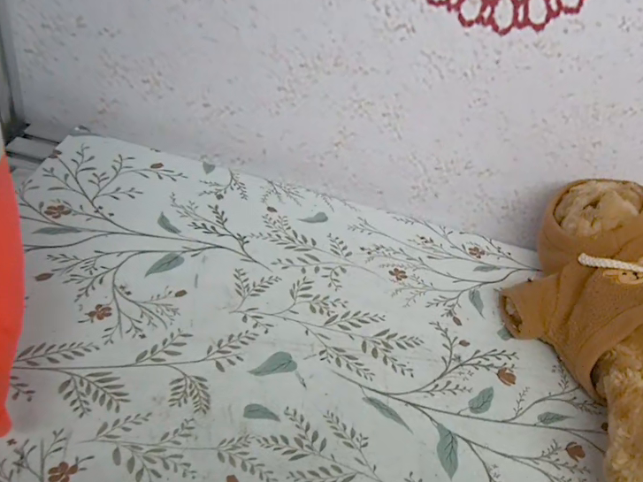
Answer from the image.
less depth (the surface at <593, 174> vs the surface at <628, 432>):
surface at <628, 432>
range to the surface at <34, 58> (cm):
57.6
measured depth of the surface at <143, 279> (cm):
45.7
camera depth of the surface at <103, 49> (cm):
56.0
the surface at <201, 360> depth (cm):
40.8
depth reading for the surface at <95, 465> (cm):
34.8
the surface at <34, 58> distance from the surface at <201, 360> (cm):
30.5
